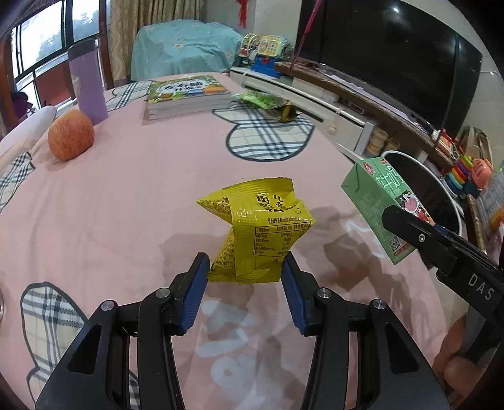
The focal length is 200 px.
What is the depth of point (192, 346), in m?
0.110
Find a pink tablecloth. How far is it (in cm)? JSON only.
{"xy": [126, 196], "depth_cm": 19.0}
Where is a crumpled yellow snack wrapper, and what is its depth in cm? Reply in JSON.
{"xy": [258, 230], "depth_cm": 9.5}
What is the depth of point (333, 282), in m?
0.147
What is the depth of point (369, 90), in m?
0.843
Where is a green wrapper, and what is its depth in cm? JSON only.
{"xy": [268, 102], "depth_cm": 31.3}
